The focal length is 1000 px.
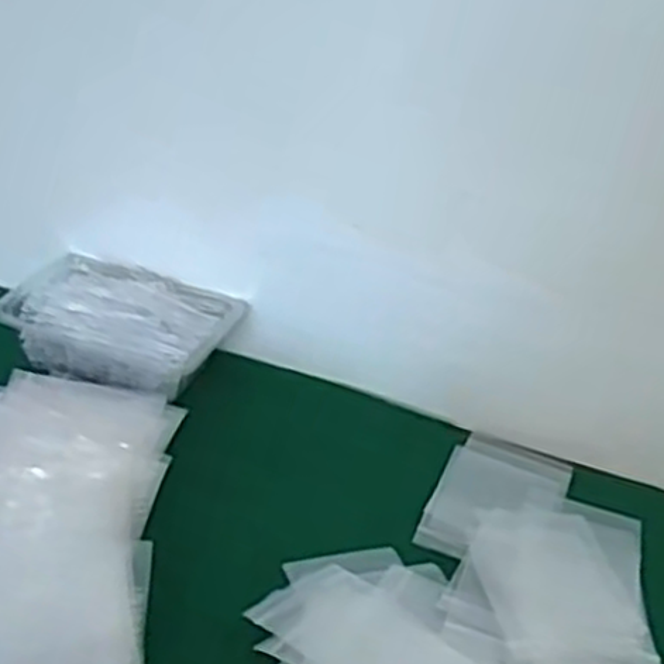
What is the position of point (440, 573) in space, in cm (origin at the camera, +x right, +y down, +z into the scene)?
(7.1, 15.9, 65.7)

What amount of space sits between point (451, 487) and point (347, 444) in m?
0.09

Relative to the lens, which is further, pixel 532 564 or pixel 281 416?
pixel 281 416

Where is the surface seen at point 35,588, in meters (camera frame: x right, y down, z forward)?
(-0.165, 0.142, 0.532)

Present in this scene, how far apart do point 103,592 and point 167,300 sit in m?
0.31

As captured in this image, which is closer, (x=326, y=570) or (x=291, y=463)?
(x=326, y=570)

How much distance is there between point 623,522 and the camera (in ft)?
2.42

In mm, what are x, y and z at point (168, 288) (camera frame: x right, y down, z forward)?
(-135, -34, 824)

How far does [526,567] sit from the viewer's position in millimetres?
669

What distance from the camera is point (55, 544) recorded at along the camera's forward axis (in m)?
0.55

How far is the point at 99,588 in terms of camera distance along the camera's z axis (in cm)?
55.3

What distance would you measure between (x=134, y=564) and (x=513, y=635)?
233 mm

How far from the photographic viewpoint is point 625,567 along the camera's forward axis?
68.8 cm

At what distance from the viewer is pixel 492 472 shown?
29.90 inches

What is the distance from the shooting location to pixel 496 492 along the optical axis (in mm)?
738

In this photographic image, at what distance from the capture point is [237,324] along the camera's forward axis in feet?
2.71

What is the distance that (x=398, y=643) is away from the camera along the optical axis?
0.59 meters

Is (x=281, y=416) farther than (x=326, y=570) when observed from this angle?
Yes

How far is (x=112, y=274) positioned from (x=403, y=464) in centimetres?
28.5

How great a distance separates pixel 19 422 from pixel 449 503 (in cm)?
30.6

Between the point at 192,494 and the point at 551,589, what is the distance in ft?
0.80
